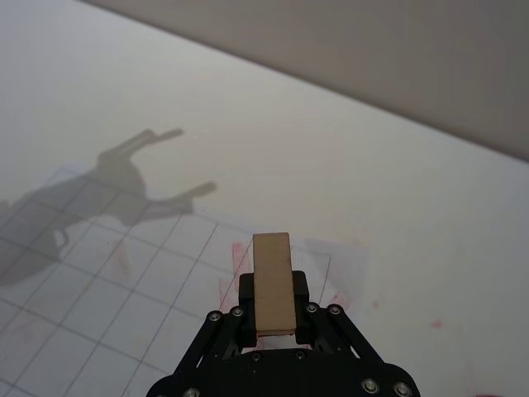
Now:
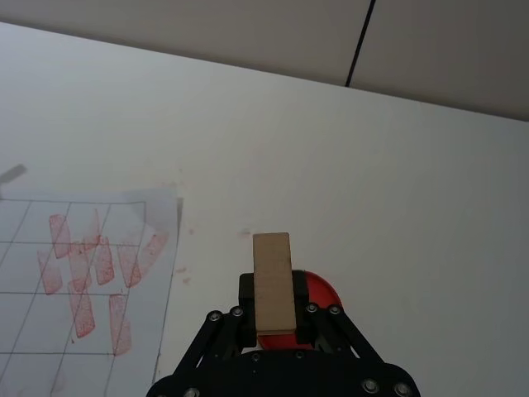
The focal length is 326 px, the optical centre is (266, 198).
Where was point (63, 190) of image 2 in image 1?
[248, 219]
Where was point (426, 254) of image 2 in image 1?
out of view
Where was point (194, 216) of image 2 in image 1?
[379, 286]
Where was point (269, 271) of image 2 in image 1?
moved
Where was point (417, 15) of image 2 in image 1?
out of view
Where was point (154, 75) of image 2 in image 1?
[344, 118]
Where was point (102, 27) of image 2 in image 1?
[296, 61]
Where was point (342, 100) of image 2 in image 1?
out of view
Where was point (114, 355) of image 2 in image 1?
out of view
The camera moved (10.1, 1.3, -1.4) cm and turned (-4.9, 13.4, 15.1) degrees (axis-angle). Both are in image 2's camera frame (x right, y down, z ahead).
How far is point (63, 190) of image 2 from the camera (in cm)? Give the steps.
Same point in image 1: (248, 219)
Lens distortion: small
With the camera's turn undone = (248, 219) rotated by (4.9, -13.4, -15.1) degrees = (173, 206)
Disparity in x = 173 − 63 = 110 px
Pixels from centre = 173 − 266 = -93 px
Depth = (focal length × move right − pixels from centre × move ahead) ÷ disparity = (326 × 10.1 − (-93) × (-1.4)) ÷ 110 = (3292.6 − 130.2) ÷ 110 = 3162.4 ÷ 110 = 28.7 cm
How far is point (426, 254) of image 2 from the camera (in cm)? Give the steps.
Same point in image 1: out of view, so can't triangulate
Depth by eye ≈ 28.1 cm
